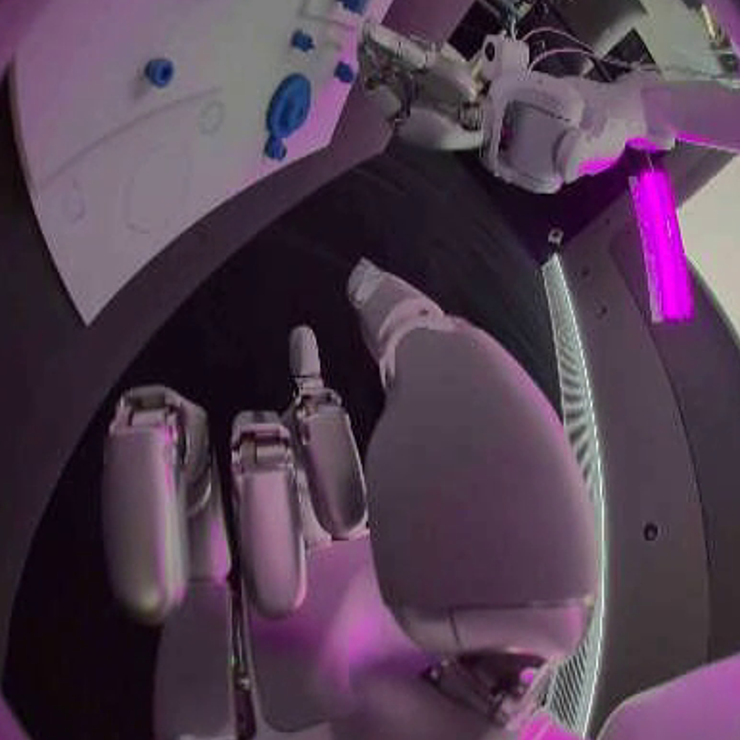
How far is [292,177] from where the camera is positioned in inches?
14.15

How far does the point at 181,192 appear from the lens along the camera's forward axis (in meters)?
0.171

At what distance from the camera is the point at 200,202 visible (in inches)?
7.98

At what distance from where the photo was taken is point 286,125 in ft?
0.731

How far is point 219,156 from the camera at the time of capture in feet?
0.615

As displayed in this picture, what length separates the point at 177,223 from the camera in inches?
7.41

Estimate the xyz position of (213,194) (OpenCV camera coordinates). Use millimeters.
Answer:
(-158, -145, 215)

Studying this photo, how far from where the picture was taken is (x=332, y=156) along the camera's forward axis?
1.428ft

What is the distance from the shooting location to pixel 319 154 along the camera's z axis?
38.2cm

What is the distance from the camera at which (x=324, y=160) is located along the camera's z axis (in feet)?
1.376
